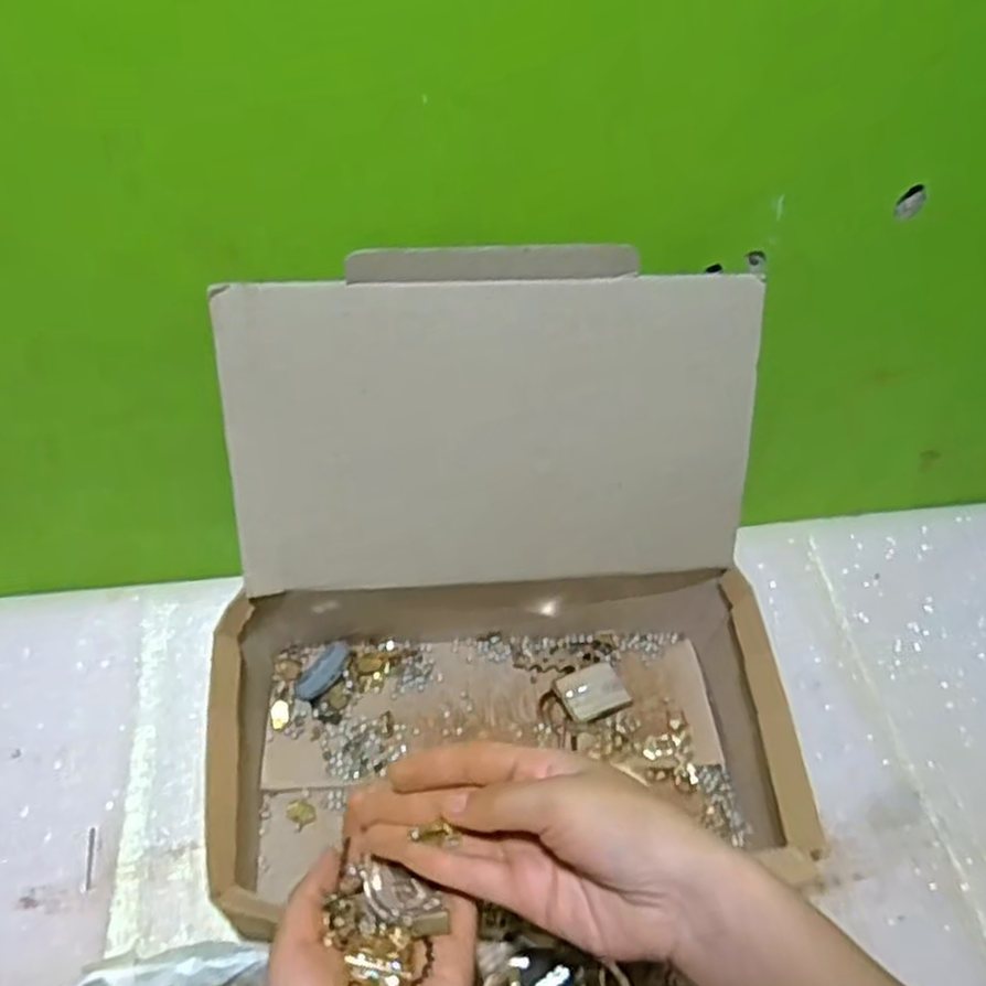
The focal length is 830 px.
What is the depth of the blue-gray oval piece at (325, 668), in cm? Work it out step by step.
Edge pixels: (348, 645), (297, 698)
True span ≈ 5.3 cm
Span in the image = √((348 - 297)² + (698 - 645)²) = 74 px
Depth = focal length · true span / span in the image = 830 · 5.3 / 74 = 59.4 cm
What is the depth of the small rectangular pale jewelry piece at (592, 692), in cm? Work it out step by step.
Edge pixels: (562, 705), (622, 679)
True span ≈ 4.6 cm
Span in the image = √((622 - 562)² + (705 - 679)²) = 65 px
Depth = focal length · true span / span in the image = 830 · 4.6 / 65 = 58.7 cm
